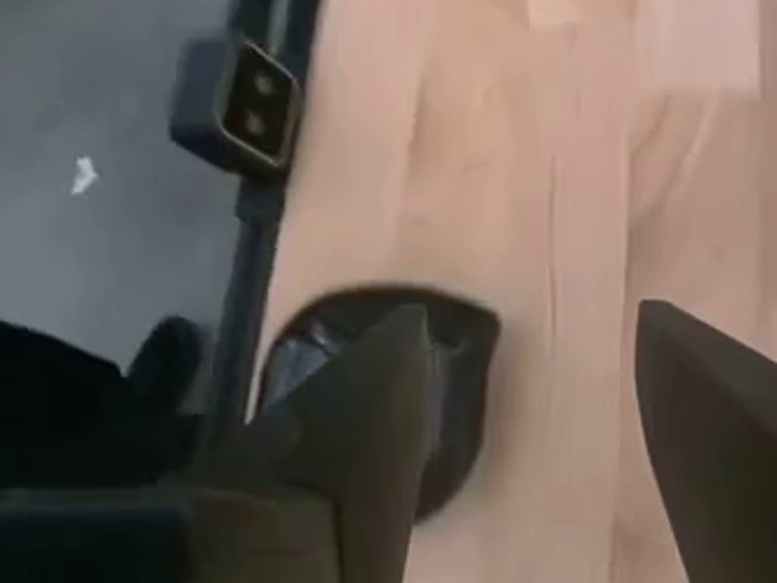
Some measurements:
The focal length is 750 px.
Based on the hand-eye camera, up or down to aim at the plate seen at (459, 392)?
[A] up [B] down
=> B
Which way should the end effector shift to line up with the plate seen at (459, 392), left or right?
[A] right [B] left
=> B
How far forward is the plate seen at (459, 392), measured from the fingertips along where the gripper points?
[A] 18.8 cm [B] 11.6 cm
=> B
